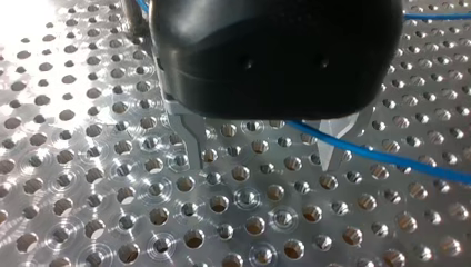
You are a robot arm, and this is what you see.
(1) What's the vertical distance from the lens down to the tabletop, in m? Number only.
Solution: 0.150
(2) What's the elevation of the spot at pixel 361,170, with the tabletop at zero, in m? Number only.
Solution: 0.000
